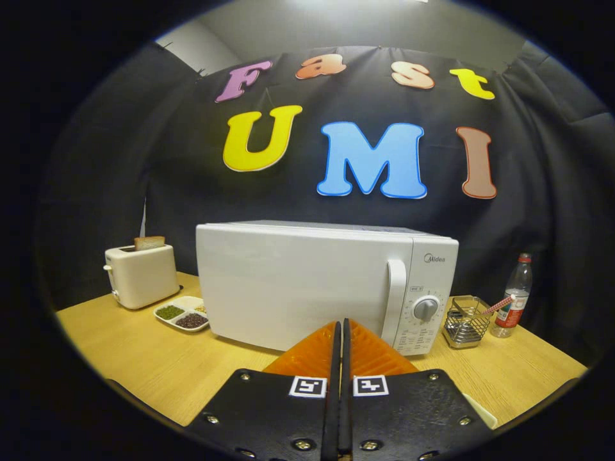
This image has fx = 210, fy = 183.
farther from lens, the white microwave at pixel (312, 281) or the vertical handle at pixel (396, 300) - the white microwave
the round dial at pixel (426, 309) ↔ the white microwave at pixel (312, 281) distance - 6 inches
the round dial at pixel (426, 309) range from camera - 9 inches
